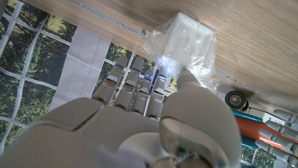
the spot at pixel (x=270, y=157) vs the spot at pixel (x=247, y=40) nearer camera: the spot at pixel (x=247, y=40)
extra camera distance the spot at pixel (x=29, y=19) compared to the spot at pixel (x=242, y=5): 14.2 inches
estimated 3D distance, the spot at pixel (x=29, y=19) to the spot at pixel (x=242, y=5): 28.9 inches
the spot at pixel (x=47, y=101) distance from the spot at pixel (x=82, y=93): 6.3 inches
